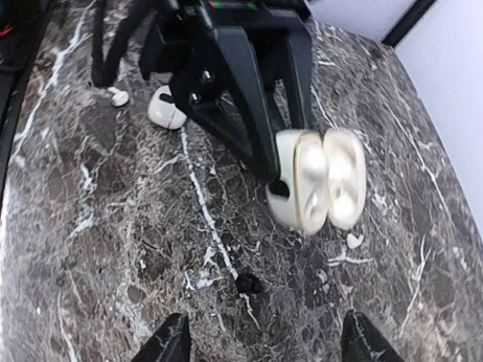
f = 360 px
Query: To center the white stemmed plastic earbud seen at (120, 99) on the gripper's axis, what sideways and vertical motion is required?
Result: Left 0.164 m and down 0.027 m
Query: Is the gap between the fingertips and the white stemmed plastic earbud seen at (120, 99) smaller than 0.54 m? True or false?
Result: True
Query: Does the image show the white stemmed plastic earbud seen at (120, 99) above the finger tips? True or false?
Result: True
